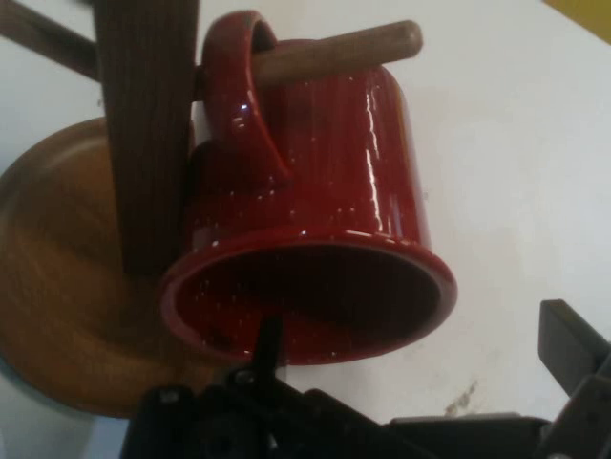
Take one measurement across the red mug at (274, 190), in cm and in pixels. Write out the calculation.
True span ≈ 7.8 cm
Edge pixels: (191, 176), (425, 218)
Span in the image = √((425 - 191)² + (218 - 176)²) = 238 px
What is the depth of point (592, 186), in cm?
37.1
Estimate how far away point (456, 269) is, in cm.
31.7
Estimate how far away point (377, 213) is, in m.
0.168
